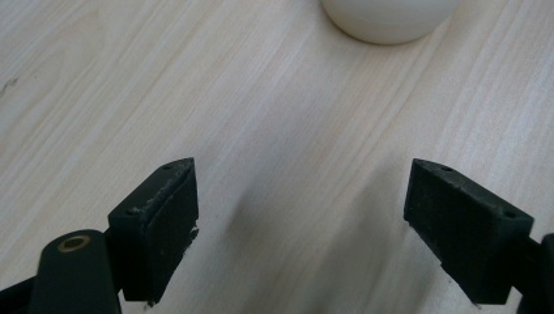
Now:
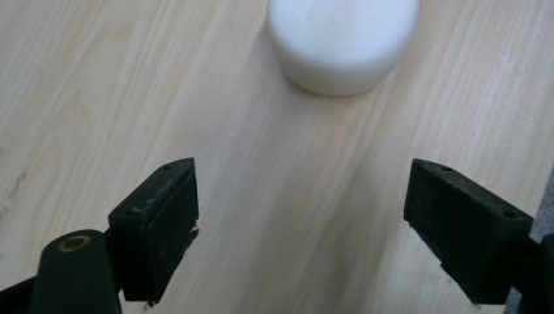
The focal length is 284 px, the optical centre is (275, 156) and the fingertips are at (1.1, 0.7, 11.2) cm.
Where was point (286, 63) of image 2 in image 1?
out of view
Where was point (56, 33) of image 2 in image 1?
out of view
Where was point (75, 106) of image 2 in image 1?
[91, 21]
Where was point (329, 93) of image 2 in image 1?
[371, 38]
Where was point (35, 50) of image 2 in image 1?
out of view
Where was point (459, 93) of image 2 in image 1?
[512, 56]
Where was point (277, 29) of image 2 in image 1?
out of view
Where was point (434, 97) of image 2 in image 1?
[484, 58]
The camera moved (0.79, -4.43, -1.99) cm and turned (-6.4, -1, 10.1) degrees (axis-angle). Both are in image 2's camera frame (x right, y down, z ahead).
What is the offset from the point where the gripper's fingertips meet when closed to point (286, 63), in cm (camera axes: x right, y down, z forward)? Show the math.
Same point in image 1: out of view, so can't triangulate
Depth by eye ≈ 12.5 cm
Right of the camera = (x - centre x) × depth / focal length = (286 - 275) × 12.5 / 284 = 0.5 cm
Down from the camera = (y - centre y) × depth / focal length = (63 - 156) × 12.5 / 284 = -4.1 cm
Offset = (right, down, depth) - fingertips = (0.5, -4.1, 12.5) - (1.1, 0.7, 11.2) = (-0.6, -4.8, 1.3) cm
Would the fingertips close on that exact spot? no
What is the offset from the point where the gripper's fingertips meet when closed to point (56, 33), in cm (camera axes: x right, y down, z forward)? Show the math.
Same point in image 1: out of view, so can't triangulate
Depth by eye ≈ 18.4 cm
Right of the camera ≈ -14.4 cm
Down from the camera ≈ -8.1 cm
Offset = (right, down, depth) - fingertips = (-14.4, -8.1, 18.4) - (1.1, 0.7, 11.2) = (-15.5, -8.8, 7.2) cm
Would the fingertips close on that exact spot? no
